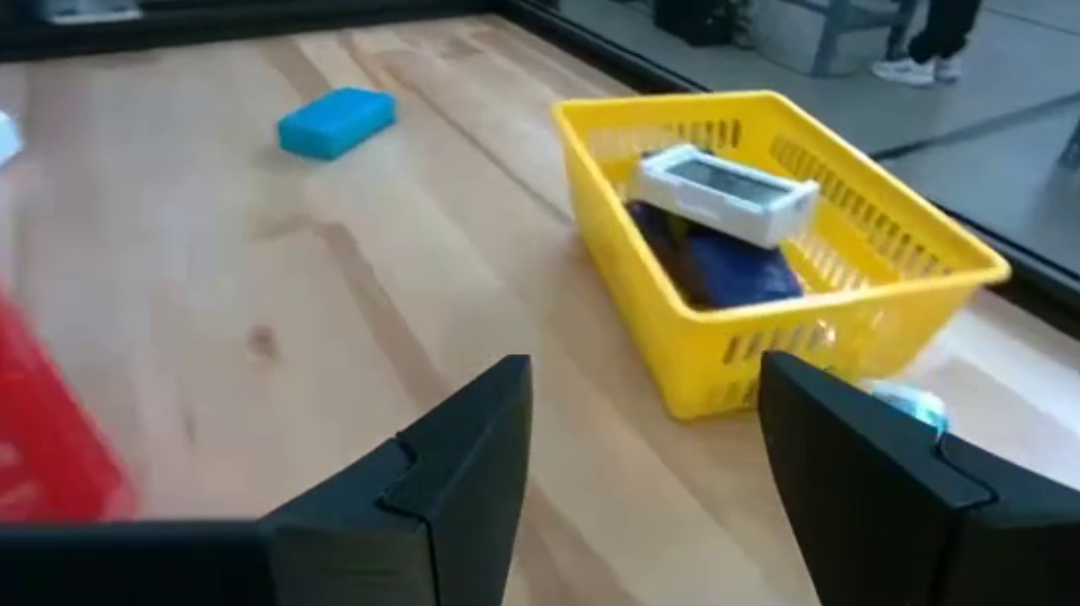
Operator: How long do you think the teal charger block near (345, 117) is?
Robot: 3 inches.
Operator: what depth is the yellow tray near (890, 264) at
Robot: 9 inches.
